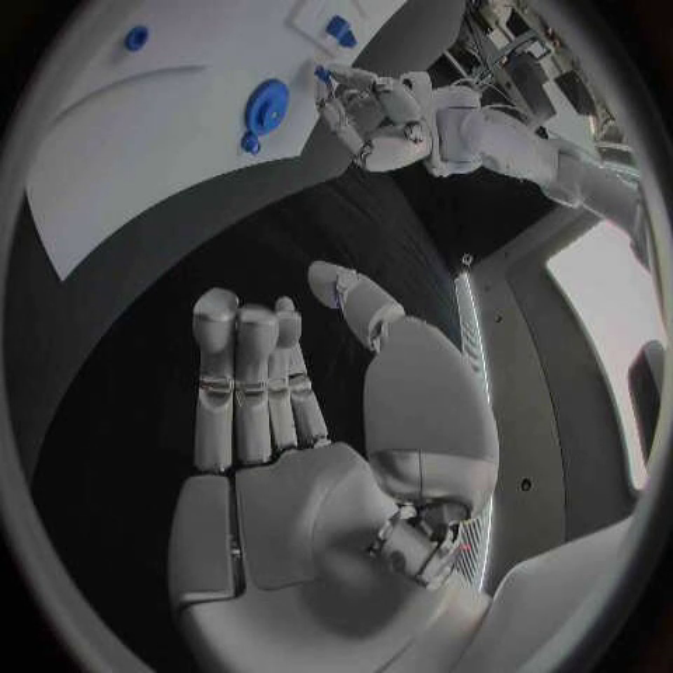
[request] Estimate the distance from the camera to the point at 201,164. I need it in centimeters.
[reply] roughly 14.8 cm
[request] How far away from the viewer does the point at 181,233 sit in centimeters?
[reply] roughly 20.4 cm
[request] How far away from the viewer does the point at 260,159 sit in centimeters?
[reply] roughly 23.4 cm
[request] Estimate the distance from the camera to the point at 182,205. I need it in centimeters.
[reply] roughly 17.3 cm
